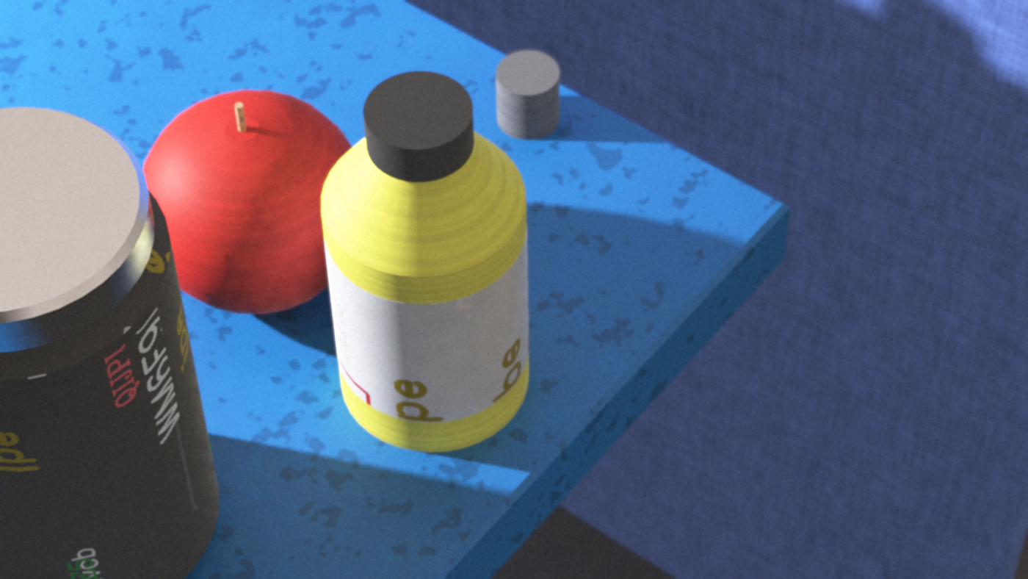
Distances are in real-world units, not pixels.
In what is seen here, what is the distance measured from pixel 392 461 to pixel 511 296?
0.230 feet

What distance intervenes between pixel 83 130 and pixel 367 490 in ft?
0.51

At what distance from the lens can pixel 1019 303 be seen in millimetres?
1178

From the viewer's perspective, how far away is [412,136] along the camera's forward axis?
24.51 inches

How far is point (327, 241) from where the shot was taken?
0.66 meters

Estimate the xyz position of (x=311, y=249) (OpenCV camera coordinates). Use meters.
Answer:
(-0.061, -0.012, 0.699)

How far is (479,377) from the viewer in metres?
0.68

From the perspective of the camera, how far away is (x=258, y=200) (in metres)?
0.69

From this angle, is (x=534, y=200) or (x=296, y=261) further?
(x=534, y=200)

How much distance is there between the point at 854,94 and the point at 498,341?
527 millimetres

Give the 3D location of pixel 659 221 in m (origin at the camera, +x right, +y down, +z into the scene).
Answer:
(0.048, -0.022, 0.760)

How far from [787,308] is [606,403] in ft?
1.99

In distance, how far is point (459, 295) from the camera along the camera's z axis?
2.122ft

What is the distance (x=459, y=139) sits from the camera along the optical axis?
0.62 metres

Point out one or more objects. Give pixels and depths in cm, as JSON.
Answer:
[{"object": "bottle", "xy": [428, 270], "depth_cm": 63.7}]

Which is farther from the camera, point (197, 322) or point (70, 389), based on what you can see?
point (197, 322)

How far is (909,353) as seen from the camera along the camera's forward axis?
126.2cm

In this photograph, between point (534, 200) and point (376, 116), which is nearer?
point (376, 116)
